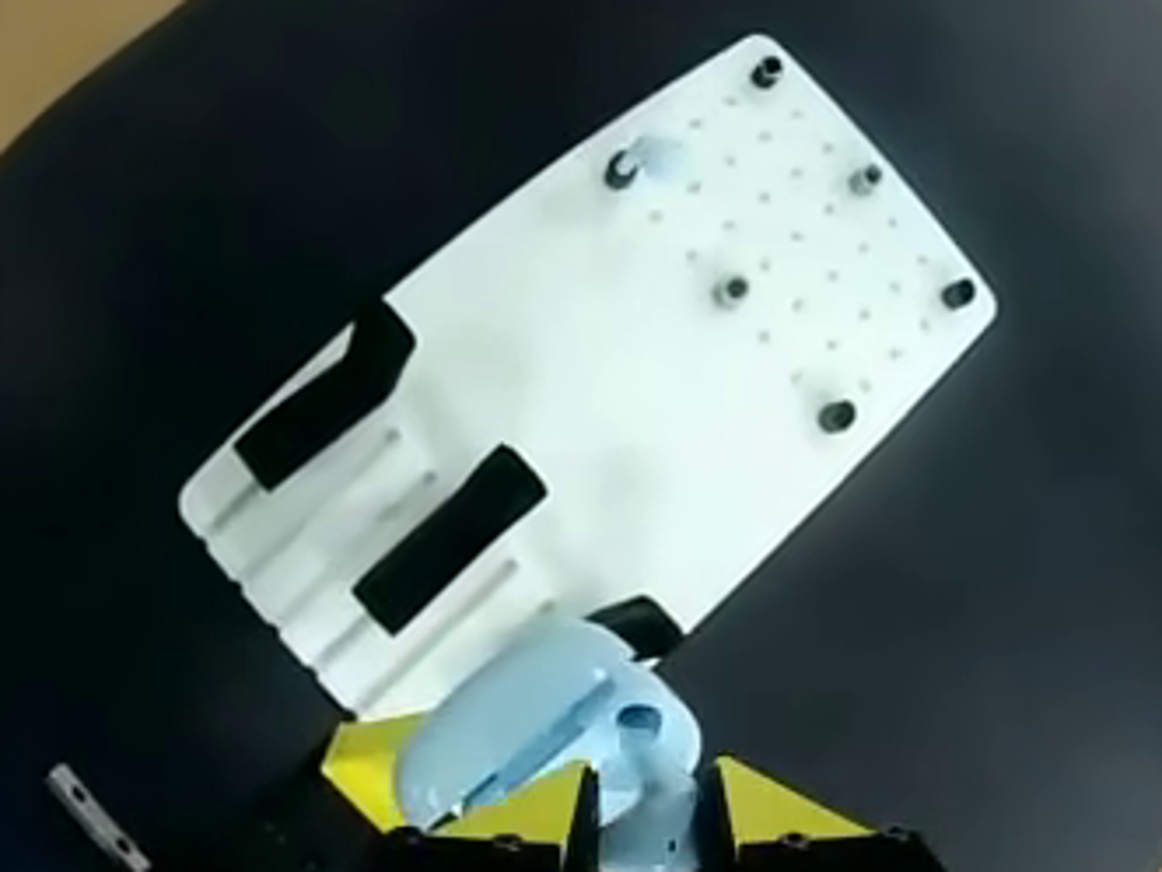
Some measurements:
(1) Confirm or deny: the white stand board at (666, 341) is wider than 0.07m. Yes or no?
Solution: yes
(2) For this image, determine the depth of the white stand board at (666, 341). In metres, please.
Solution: 0.260m
